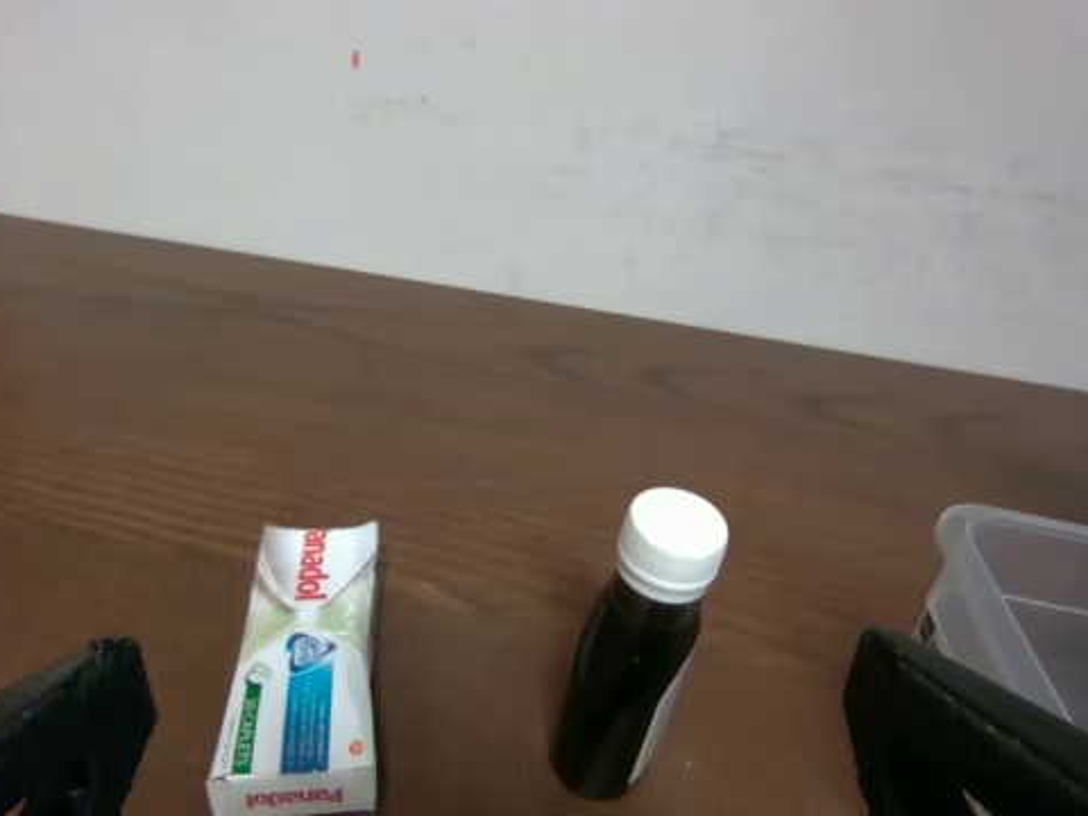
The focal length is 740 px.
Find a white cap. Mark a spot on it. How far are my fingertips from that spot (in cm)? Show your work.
Where the fingertips would meet: pixel (474, 670), depth: about 9.5 cm
White cap: pixel (674, 529), depth: about 21.3 cm
Forward = object depth - fingertip depth = 21.3 - 9.5 = 11.8 cm
Right of the fingertips: about 5.6 cm
Down from the fingertips: about 0.1 cm
Straight-line distance = sqrt(forward^2 + right^2 + down^2) = sqrt(11.8^2 + 5.6^2 + 0.1^2) = 13.1 cm
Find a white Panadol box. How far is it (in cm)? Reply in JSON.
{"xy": [291, 769], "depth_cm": 22.4}
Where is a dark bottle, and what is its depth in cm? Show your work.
Position in the image: (640, 635)
Opposite edges: (586, 627), (687, 661)
Apparent span = sqrt((687 - 586)^2 + (661 - 627)^2) = 107 px
True span: about 3.2 cm
Depth = focal length * true span / apparent span = 740 * 3.2 / 107 = 22.1 cm
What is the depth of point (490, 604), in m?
0.334
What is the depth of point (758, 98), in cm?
53.2
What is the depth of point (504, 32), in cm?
54.3
